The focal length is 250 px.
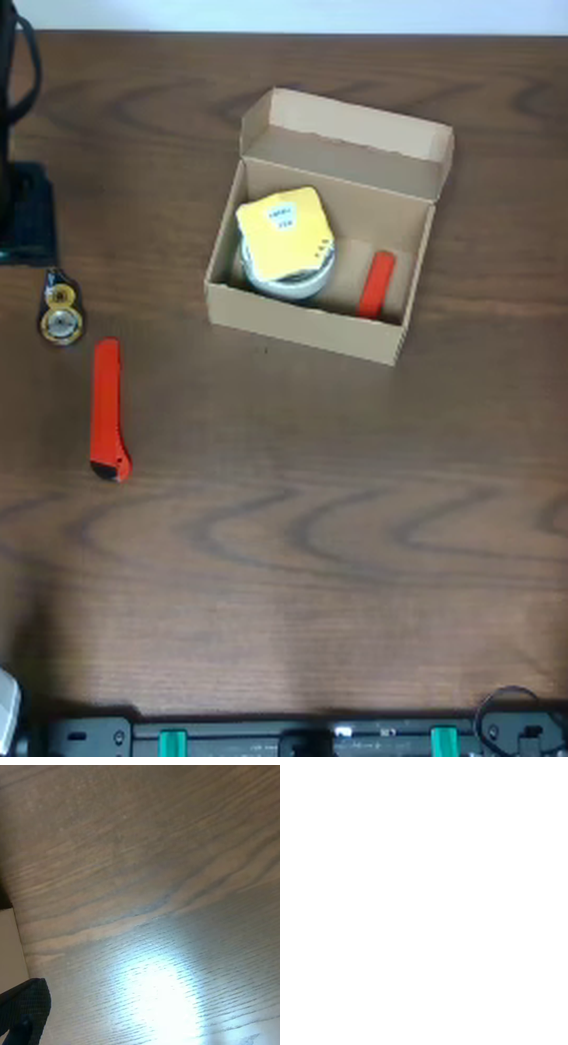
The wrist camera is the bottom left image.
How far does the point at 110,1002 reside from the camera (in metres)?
0.323

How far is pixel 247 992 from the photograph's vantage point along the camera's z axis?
293 mm

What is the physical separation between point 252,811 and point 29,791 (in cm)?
24.0

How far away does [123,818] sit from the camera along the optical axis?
10.83 inches

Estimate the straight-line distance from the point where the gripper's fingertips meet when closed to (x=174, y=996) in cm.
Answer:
23.0

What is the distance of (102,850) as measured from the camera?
28.6cm

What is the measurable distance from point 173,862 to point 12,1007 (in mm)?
224

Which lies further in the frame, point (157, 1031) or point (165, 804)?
point (157, 1031)

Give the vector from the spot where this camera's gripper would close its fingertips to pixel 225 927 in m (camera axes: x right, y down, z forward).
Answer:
(0.088, -0.008, 0.187)

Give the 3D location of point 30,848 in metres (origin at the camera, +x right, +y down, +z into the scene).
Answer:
(-0.122, -0.064, 0.298)

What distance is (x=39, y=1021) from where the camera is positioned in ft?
0.311

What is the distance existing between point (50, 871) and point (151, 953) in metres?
0.150

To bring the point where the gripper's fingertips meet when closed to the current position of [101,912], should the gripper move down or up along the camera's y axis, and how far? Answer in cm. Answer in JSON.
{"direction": "up", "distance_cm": 2.6}

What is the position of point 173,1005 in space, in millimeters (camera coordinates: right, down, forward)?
(43, 124, 310)

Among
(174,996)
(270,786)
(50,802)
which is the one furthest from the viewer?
(174,996)

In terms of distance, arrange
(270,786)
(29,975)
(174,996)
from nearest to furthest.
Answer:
(270,786)
(174,996)
(29,975)

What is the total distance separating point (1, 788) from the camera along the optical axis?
0.950ft

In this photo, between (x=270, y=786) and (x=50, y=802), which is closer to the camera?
(x=270, y=786)

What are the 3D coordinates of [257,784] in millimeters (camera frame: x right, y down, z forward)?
(121, -125, 246)

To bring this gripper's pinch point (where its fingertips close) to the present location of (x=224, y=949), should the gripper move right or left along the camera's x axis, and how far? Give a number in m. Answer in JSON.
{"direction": "right", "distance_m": 0.088}

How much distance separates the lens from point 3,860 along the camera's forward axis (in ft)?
1.004

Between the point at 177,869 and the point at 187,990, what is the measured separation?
146mm

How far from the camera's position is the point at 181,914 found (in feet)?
0.938

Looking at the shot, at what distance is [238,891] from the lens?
271 mm

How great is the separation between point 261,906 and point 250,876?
0.037 metres

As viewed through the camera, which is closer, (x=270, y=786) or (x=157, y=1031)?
(x=270, y=786)

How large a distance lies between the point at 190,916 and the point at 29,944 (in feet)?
0.646
